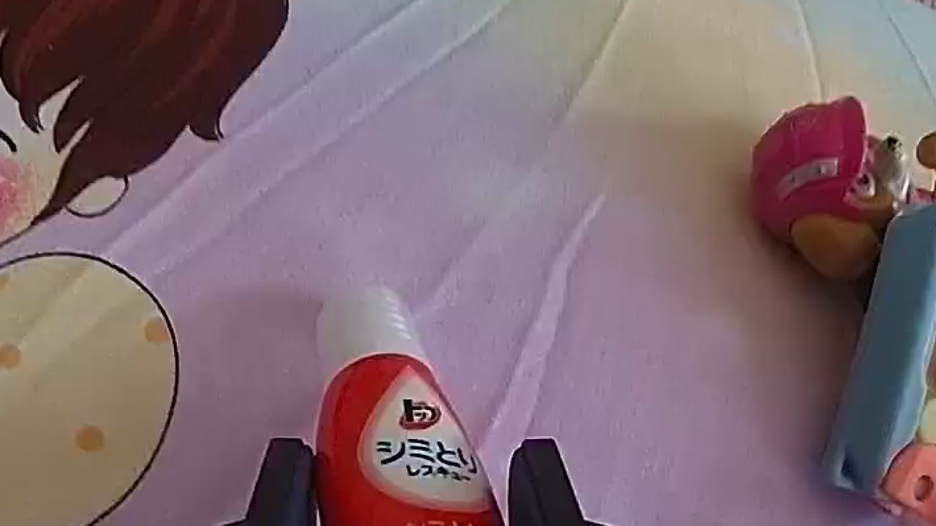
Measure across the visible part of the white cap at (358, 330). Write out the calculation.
True span ≈ 1.7 cm
Edge pixels: (318, 338), (411, 321)
Apparent span = √((411 − 318)² + (338 − 321)²) = 95 px
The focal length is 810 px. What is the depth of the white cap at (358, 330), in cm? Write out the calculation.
Depth = focal length × true span ÷ apparent span = 810 × 1.7 ÷ 95 = 14.5 cm
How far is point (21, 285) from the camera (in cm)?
15.6
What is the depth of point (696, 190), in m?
0.194
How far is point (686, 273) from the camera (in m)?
0.180
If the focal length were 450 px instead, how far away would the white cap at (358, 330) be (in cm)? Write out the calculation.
Depth = focal length × true span ÷ apparent span = 450 × 1.7 ÷ 95 = 8.1 cm
